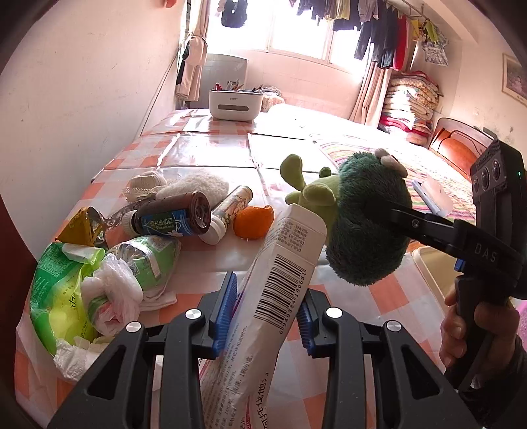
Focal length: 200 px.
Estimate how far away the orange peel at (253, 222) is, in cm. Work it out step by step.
Physical size: about 4.1 cm
Endpoints: (253, 205), (254, 239)
Size in the image = sqrt((254 - 253)^2 + (239 - 205)^2) = 34 px
Distance from the camera = focal length * physical size / size in the image = 200 * 4.1 / 34 = 24.1 cm
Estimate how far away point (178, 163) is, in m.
0.378
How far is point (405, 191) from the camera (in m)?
0.124
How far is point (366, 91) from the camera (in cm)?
208.6
